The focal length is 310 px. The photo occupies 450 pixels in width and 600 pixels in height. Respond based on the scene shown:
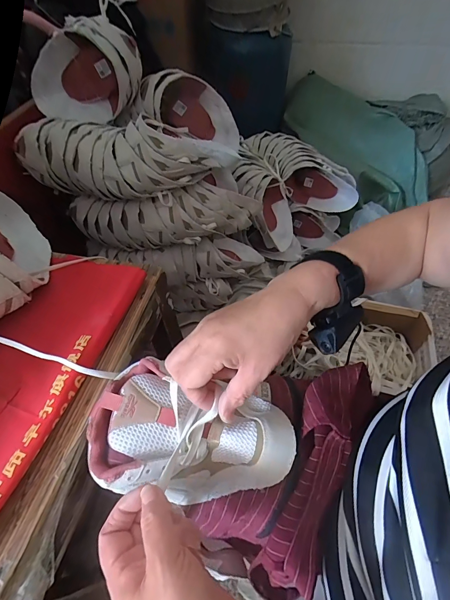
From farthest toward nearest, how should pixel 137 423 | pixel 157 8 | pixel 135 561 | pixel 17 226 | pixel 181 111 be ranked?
pixel 157 8
pixel 181 111
pixel 17 226
pixel 137 423
pixel 135 561

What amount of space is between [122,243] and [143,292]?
33.2cm

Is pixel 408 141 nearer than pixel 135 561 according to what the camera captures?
No

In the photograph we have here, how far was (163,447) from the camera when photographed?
0.304 metres

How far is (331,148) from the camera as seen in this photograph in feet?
3.529

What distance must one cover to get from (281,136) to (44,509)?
3.672 ft

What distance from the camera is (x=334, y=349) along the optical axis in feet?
1.020

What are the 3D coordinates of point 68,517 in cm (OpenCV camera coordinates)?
(-26.6, 37.0, 53.2)

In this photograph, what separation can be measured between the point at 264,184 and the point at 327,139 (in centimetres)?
37.0

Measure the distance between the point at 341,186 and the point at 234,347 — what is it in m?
0.850

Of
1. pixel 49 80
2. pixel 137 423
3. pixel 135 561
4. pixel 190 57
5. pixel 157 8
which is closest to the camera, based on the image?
pixel 135 561

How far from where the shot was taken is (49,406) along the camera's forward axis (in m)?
0.326

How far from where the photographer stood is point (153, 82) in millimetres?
657

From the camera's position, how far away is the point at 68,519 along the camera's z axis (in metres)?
0.530

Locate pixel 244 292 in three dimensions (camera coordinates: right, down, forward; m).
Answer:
(0.058, -0.023, 0.933)

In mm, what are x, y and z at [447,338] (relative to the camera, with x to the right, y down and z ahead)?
(659, 114, 925)

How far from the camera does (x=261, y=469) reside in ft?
0.985

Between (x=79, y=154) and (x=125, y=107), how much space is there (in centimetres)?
16.4

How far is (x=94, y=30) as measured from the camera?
569 mm

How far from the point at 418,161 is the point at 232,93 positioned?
0.696 m

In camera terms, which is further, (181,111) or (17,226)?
(181,111)

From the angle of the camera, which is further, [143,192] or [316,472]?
[143,192]

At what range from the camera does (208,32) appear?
37.73 inches
